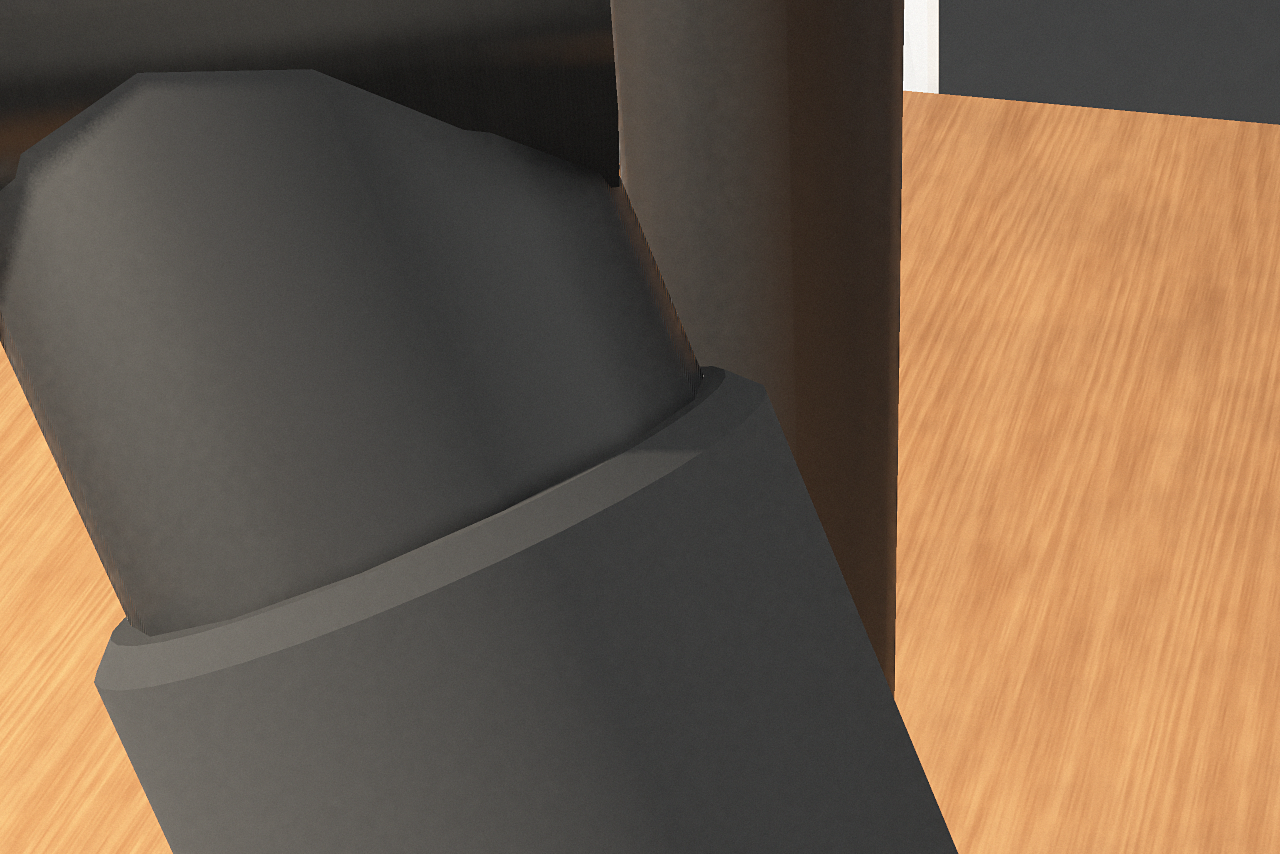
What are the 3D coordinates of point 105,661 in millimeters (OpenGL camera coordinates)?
(-50, -22, -244)

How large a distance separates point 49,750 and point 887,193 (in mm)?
636

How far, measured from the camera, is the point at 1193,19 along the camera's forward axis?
2911 millimetres

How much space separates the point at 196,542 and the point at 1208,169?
3.979ft

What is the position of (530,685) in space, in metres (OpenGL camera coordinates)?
(-0.009, -0.022, -0.220)

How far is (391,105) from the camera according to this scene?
0.22 metres

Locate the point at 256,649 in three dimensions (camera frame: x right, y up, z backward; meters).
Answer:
(-0.033, -0.019, -0.222)

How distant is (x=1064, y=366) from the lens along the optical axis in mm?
1245

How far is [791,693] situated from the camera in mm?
232

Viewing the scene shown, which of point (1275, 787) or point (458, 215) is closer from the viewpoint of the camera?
point (458, 215)

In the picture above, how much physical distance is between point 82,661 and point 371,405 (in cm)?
93.0

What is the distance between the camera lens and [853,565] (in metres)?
0.61

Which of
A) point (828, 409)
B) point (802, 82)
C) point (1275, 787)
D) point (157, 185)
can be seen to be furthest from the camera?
point (1275, 787)

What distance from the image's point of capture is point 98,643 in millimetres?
1129

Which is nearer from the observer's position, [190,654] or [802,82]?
[190,654]

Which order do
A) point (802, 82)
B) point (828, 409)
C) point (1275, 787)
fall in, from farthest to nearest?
point (1275, 787)
point (828, 409)
point (802, 82)

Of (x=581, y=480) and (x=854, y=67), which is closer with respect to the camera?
(x=581, y=480)

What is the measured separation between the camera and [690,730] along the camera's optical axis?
22.5cm

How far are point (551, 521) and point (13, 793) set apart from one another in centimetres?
88.2

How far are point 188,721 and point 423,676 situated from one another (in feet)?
0.08

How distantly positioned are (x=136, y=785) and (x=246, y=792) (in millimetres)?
852

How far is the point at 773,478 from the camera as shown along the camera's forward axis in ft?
0.79

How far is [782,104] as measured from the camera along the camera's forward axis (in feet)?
1.67
